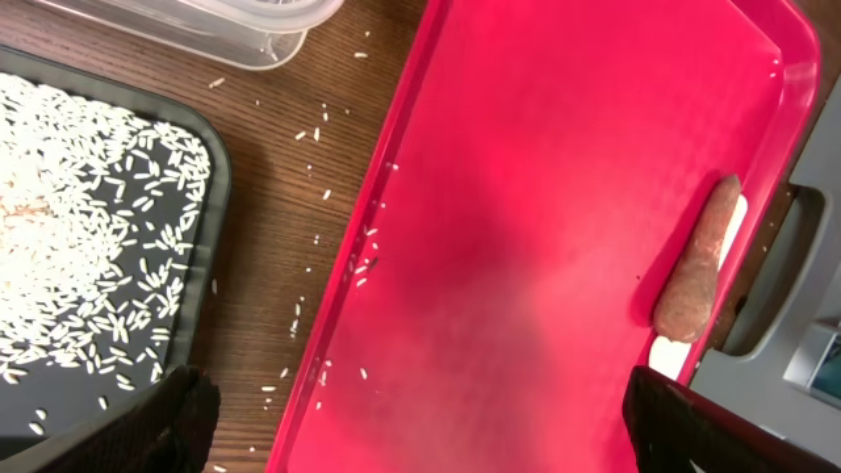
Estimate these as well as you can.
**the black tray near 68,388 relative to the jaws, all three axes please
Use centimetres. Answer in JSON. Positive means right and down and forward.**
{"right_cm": -15.6, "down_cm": 7.0, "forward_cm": 6.8}

